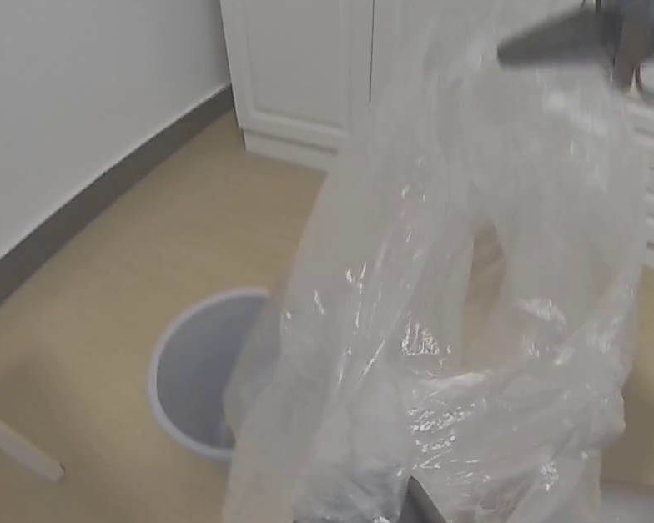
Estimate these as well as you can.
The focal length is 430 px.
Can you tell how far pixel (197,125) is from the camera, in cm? about 131.6 centimeters
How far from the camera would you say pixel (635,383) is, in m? about 0.690 meters
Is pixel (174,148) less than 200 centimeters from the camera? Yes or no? yes
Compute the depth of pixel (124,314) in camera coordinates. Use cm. about 85.8 centimeters
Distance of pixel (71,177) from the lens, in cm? about 96.7 centimeters
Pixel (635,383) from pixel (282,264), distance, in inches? about 30.0 inches
